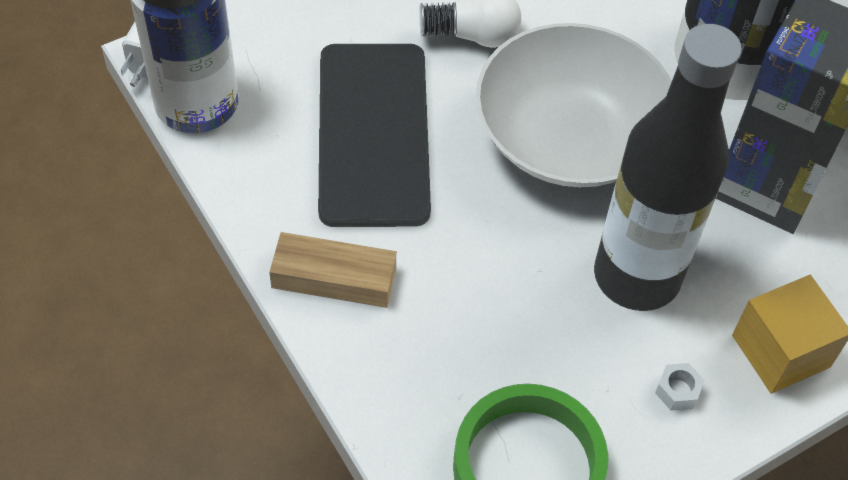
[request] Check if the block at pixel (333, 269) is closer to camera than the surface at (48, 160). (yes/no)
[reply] yes
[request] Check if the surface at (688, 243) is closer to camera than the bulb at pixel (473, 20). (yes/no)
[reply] yes
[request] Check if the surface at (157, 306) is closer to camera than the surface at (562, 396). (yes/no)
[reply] no
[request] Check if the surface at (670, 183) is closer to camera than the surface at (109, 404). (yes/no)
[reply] yes
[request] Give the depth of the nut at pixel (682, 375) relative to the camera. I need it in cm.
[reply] Close to 84cm.
